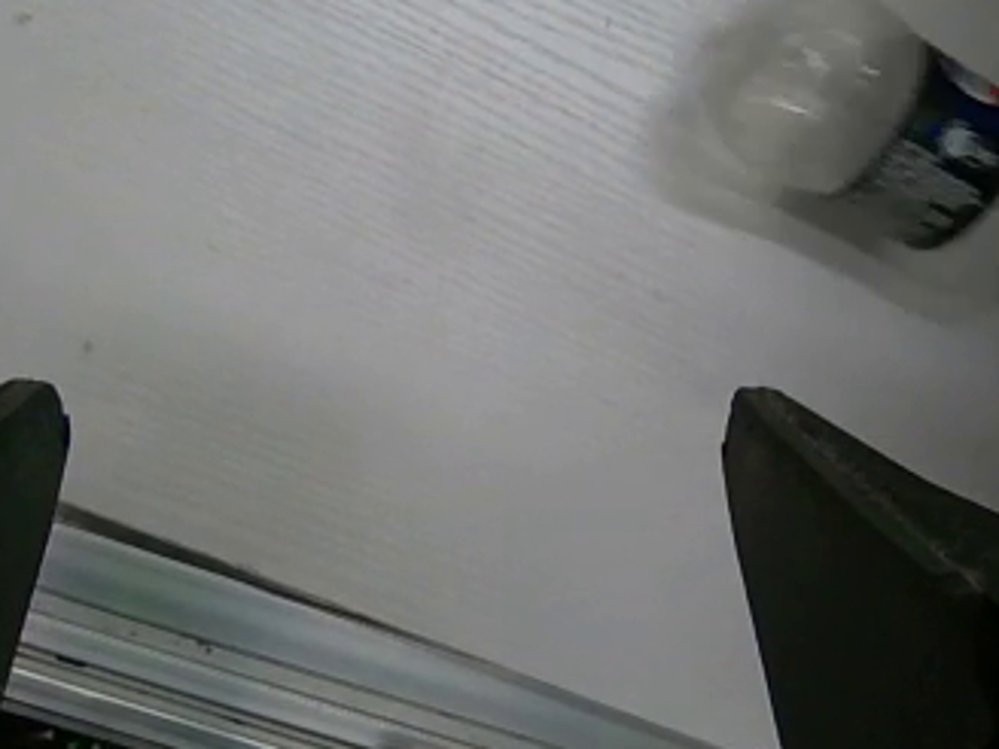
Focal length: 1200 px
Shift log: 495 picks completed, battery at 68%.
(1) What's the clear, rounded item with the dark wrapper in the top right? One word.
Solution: Bottle
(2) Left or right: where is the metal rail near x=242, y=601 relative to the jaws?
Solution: Left, that's it.
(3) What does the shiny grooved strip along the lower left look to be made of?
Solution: Metal, probably aluminium
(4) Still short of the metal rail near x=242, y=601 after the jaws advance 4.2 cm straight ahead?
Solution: yes
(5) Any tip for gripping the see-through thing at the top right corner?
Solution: Grip gently, it may crush
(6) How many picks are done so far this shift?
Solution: 495 picks have been completed so far.
